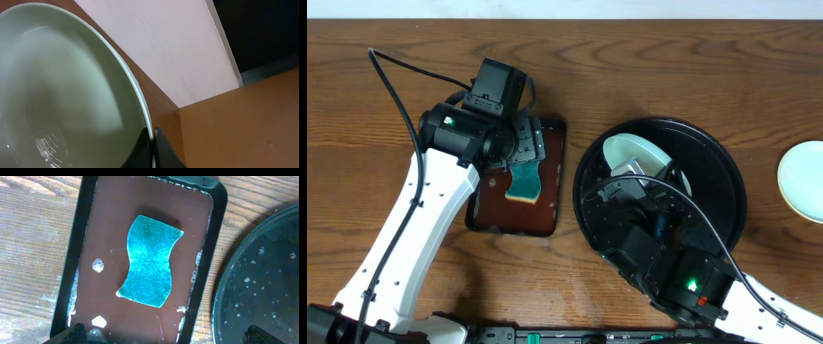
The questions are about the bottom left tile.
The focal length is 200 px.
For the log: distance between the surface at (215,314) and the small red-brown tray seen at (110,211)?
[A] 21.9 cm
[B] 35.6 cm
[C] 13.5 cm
[A]

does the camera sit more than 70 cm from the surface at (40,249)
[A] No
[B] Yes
[A]

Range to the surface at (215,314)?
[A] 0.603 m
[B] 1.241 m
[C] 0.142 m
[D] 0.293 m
[D]

